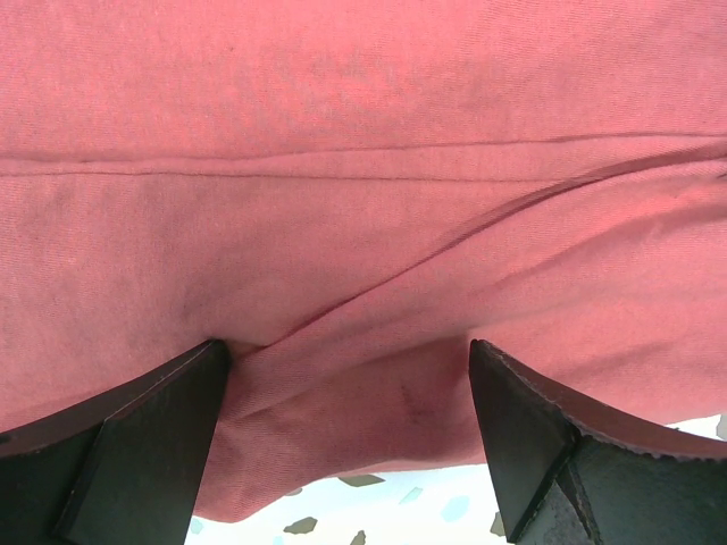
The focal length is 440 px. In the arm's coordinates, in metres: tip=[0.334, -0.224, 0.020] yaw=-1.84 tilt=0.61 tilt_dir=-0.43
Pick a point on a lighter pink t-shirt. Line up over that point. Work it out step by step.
Lighter pink t-shirt: at (342, 187)
Where the gripper would land: (346, 347)
Gap right in the image ≈ -0.001 m
Gap up in the image ≈ 0.053 m
Image right, in the arm's axes = (cos(yaw), sin(yaw)) = (cos(-1.84), sin(-1.84)) = (-0.266, -0.964)
Image up, in the arm's axes = (-sin(yaw), cos(yaw)) = (0.964, -0.266)
Move = gap right × image right + gap up × image up = -0.001 × (-0.266, -0.964) + 0.053 × (0.964, -0.266) = (0.051, -0.013) m
New position = tip + move = (0.334, -0.224) + (0.051, -0.013) = (0.385, -0.237) m
Distance to move = √(0.051² + (-0.013)²) = 0.053 m
Already lined up (within 0.02 m)? 0.053 ≥ 0.02, so no
